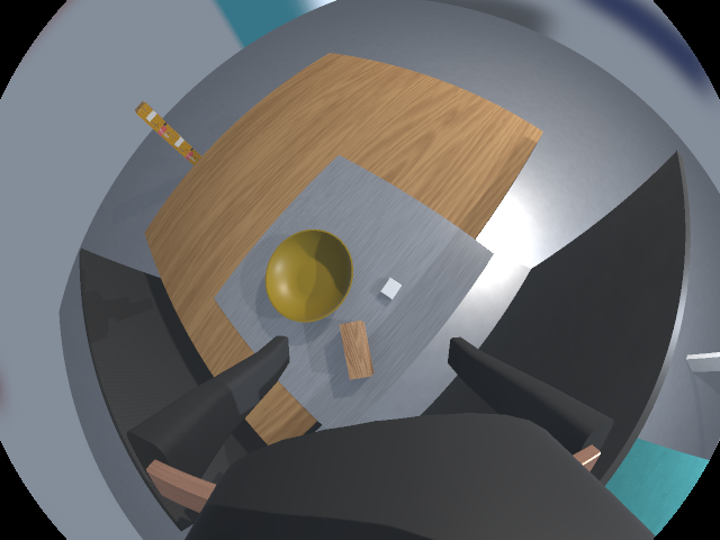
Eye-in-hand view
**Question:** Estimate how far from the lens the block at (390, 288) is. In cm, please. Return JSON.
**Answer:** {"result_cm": 43.8}

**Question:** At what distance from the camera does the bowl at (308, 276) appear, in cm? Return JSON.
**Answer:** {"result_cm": 48.5}

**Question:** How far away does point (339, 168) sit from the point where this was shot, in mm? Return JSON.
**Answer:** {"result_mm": 550}

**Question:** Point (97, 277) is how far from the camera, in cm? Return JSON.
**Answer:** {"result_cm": 48.1}

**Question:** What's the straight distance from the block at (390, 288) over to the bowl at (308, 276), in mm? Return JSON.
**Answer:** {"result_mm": 165}

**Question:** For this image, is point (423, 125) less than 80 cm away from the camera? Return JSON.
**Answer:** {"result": true}

